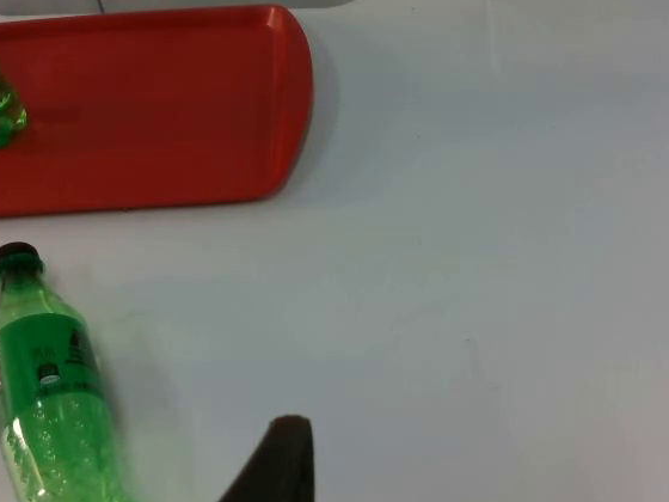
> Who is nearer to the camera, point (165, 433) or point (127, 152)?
Point (165, 433).
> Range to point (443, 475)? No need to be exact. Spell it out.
Sixteen inches.
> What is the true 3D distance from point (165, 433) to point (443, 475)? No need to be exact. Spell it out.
Six inches.
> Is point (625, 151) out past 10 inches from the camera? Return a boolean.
True
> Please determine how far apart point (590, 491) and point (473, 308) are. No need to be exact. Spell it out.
Five inches.
